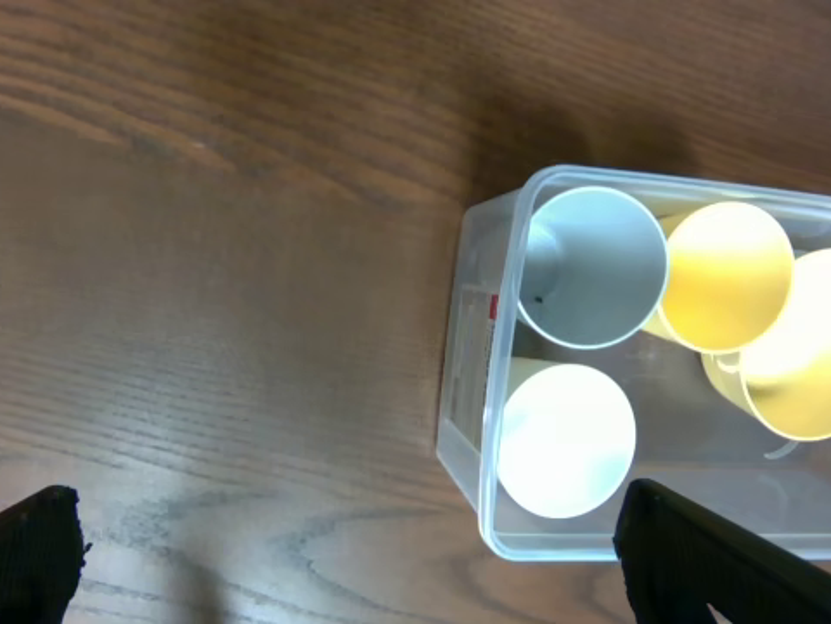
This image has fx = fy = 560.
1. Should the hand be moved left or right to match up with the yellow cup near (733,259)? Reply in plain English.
The answer is right.
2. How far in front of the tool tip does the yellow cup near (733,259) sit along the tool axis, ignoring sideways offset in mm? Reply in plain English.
212 mm or so.
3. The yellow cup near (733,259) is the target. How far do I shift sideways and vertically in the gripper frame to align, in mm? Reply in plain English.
Shift 212 mm right and 34 mm down.
